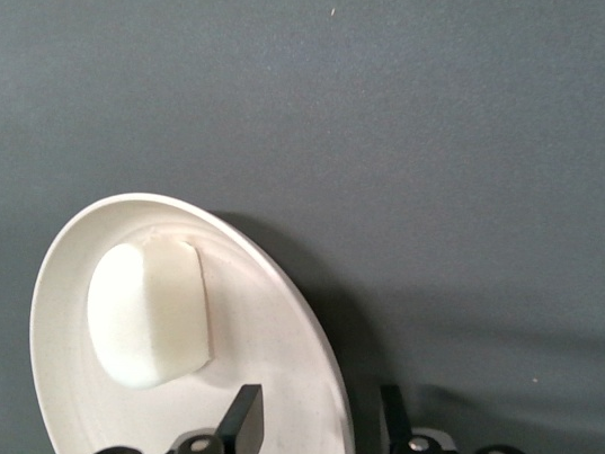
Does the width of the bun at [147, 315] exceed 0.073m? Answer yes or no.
No.

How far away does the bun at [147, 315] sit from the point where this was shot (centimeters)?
17.1cm or so.

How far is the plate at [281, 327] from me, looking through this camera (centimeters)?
I'd estimate 17.8cm.

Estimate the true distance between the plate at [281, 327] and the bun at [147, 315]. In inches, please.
approx 2.1in

